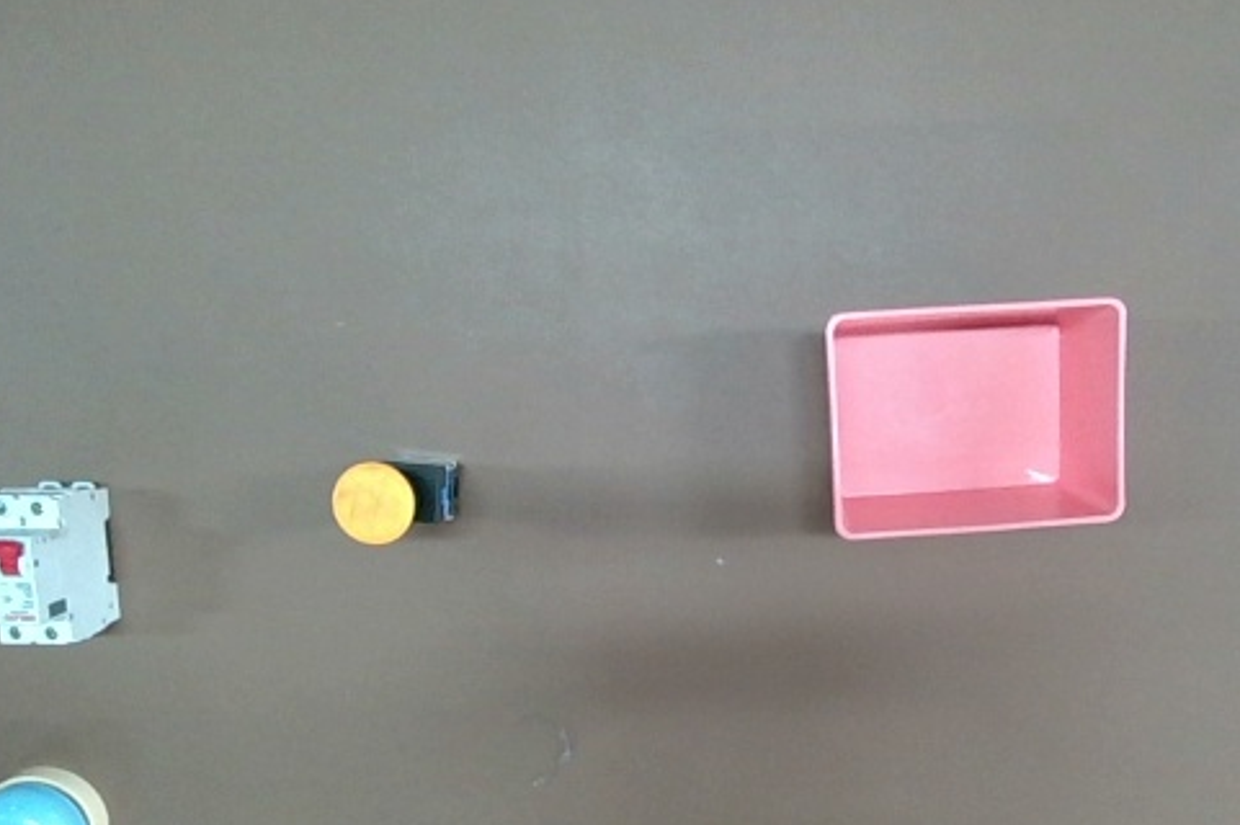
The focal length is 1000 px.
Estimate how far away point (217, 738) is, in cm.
56.2
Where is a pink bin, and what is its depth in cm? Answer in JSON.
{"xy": [975, 416], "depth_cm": 55.1}
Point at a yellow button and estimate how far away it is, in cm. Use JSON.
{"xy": [375, 501], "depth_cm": 46.1}
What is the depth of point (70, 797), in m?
0.548
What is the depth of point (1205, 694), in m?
0.588
